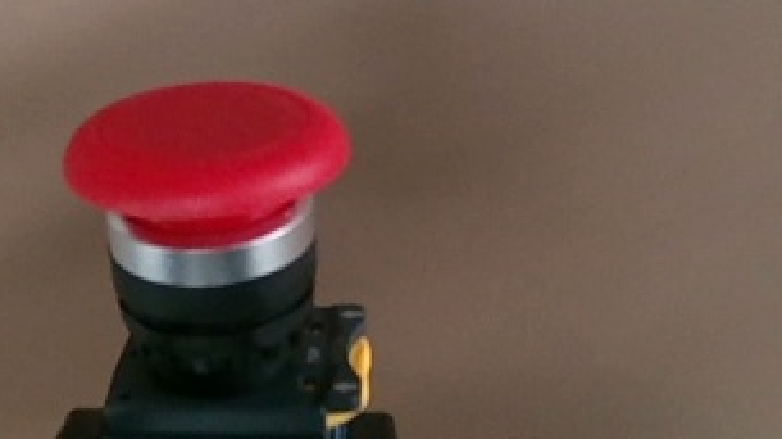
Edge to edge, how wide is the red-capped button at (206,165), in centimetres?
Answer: 4.0 centimetres
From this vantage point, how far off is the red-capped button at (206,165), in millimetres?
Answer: 138 millimetres
